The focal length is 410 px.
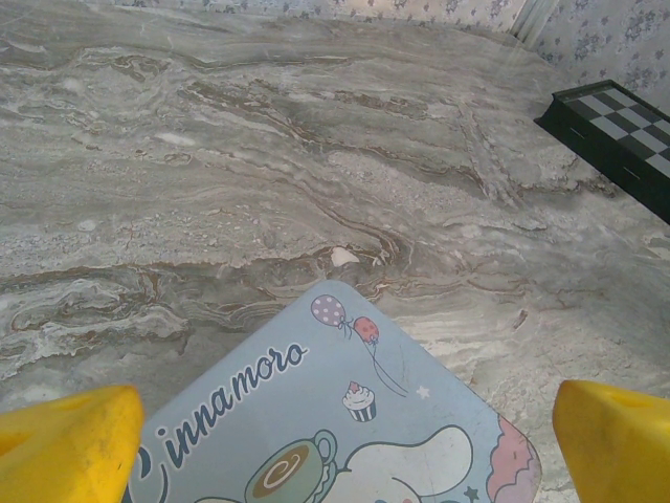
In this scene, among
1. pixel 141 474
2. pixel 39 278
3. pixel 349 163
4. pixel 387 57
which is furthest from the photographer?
pixel 387 57

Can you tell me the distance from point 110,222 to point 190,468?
20.3 cm

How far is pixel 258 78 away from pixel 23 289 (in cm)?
31.5

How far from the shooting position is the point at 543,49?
0.823 metres

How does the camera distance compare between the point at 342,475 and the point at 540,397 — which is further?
the point at 540,397

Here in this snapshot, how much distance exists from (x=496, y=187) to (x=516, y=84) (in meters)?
0.290

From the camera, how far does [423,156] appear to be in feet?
1.419

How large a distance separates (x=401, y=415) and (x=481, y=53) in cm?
66.9

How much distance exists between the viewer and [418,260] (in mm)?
335

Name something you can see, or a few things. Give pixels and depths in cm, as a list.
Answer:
- checkerboard (628, 130): 51.7 cm
- tin (345, 420): 16.2 cm

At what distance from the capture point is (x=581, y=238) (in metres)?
0.413

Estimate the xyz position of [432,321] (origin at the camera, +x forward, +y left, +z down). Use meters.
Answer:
(0.299, -0.067, 0.050)

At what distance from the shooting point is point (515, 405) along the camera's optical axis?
0.272 meters

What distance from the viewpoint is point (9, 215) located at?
0.873 feet

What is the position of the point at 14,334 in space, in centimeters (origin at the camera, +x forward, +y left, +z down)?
(22.1, 17.7, 4.5)

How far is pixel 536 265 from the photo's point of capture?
36.9 centimetres

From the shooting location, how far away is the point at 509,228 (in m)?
0.391

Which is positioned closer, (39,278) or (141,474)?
(141,474)
